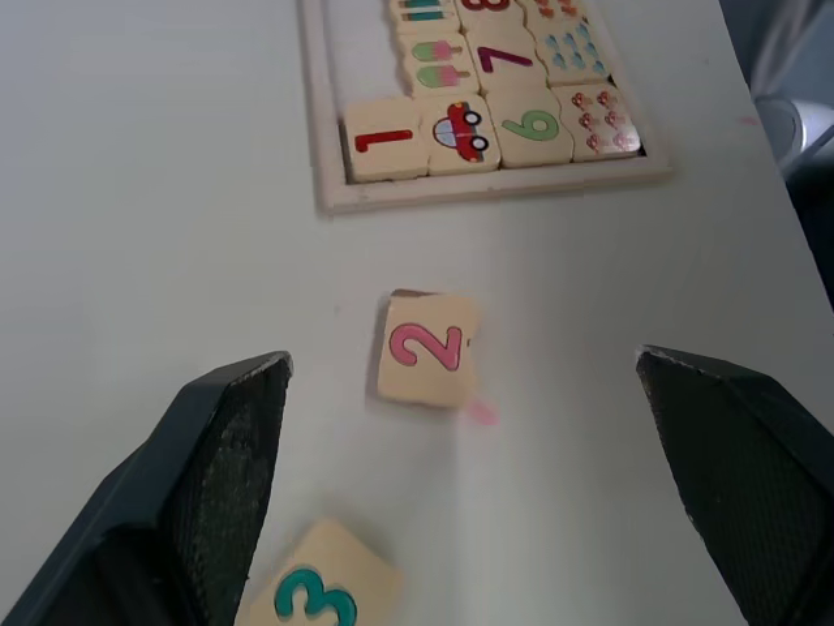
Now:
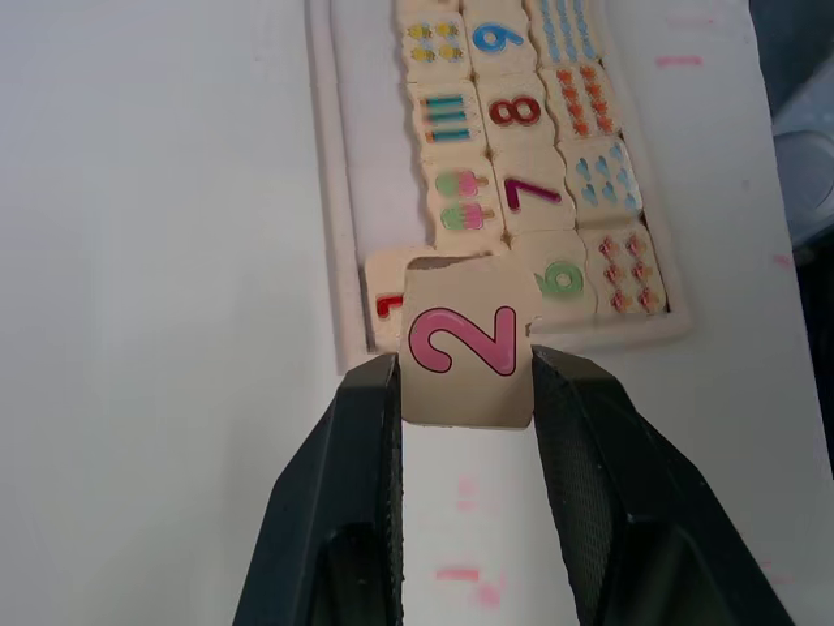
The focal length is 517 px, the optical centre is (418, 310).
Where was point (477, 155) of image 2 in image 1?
[451, 30]
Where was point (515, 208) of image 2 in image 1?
[489, 70]
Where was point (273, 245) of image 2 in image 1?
[254, 101]
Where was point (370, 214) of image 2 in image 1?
[350, 76]
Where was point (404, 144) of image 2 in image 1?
[382, 28]
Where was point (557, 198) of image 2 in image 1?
[528, 63]
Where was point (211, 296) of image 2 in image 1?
[191, 141]
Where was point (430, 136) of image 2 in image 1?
[406, 16]
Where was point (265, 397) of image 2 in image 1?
[240, 224]
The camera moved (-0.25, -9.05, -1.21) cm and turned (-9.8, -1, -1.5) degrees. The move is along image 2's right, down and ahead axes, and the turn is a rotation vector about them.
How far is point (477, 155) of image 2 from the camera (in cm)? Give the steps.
In image 1: (451, 30)
Lens distortion: small
Corrected for the turn = (451, 30) rotated by (9.8, 1, 1.5) degrees = (474, -97)
Parallax in y = -97 - 155 = -252 px
Pixels from centre = -97 - 310 = -407 px
Depth = (focal length * move down - pixels from centre * move ahead) / parallax = (517 * (-9.05) - (-407) * (-1.21)) / (-252) = (-4678.85 - 492.47) / (-252) = -5171.32 / (-252) = 20.5 cm
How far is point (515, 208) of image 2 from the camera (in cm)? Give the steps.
In image 1: (489, 70)
Lens distortion: small
Corrected for the turn = (489, 70) rotated by (9.8, 1, 1.5) degrees = (514, -47)
Parallax in y = -47 - 208 = -255 px
Pixels from centre = -47 - 310 = -357 px
Depth = (focal length * move down - pixels from centre * move ahead) / parallax = (517 * (-9.05) - (-357) * (-1.21)) / (-255) = (-4678.85 - 431.97) / (-255) = -5110.82 / (-255) = 20.0 cm
